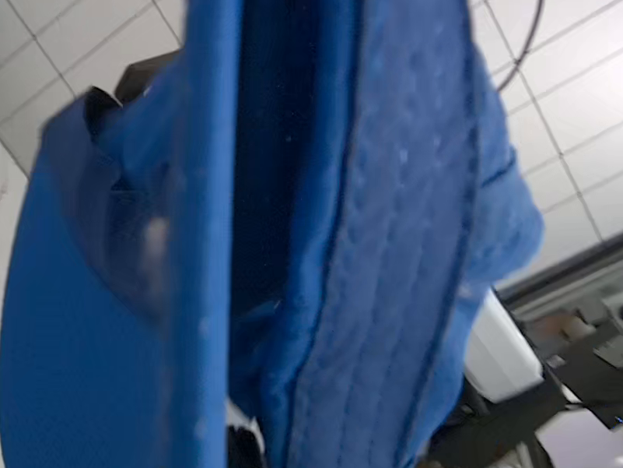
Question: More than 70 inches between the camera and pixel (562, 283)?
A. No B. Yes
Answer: A

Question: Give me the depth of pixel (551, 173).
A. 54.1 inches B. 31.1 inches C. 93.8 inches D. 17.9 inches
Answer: B

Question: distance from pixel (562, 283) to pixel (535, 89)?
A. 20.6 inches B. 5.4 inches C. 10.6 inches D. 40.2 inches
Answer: C

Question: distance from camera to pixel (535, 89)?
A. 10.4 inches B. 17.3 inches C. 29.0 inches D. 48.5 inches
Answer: C

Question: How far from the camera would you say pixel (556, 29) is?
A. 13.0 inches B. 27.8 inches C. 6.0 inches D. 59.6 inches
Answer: B

